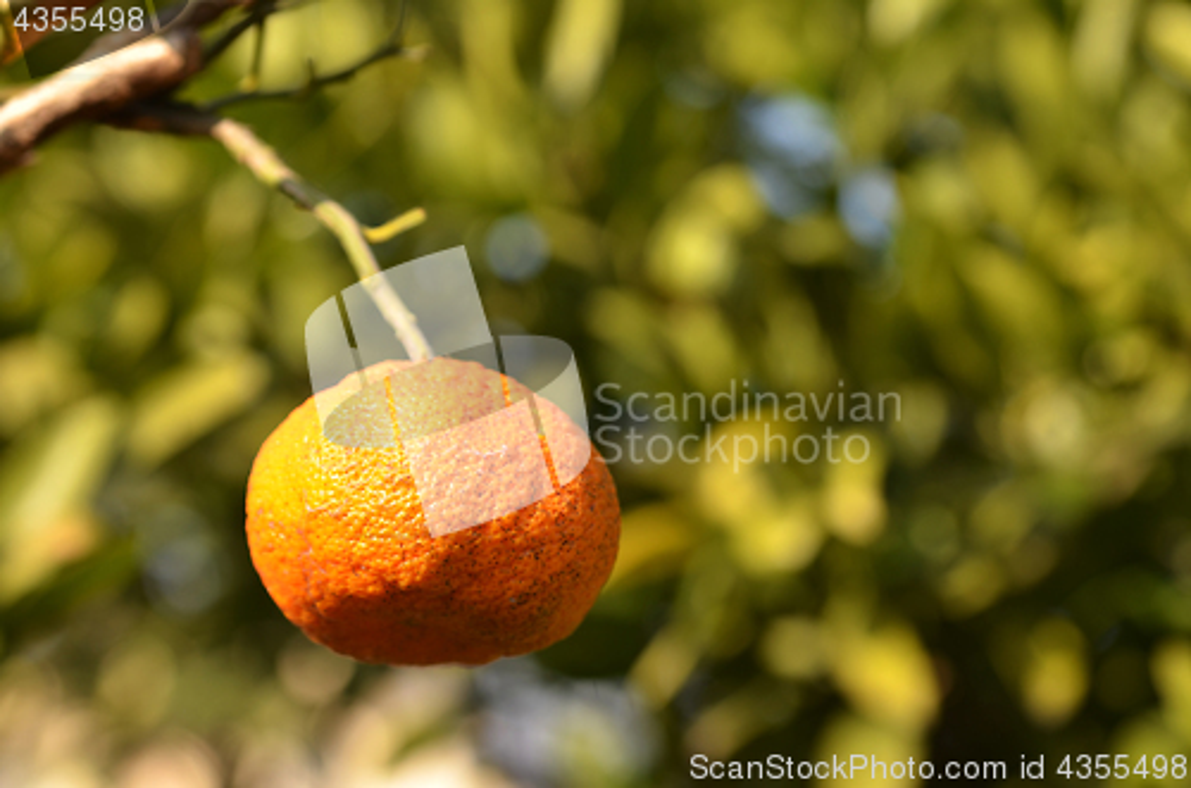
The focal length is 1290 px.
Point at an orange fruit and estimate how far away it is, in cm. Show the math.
Pixel: (384, 527)
Opposite edges: (251, 503), (618, 536)
Apparent size = sqrt((618 - 251)^2 + (536 - 503)^2) = 368 px
Physical size ≈ 6.4 cm
Depth = focal length * physical size / apparent size = 1290 * 6.4 / 368 = 22.4 cm
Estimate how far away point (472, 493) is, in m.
0.221
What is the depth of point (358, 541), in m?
0.219
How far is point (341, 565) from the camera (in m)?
0.222
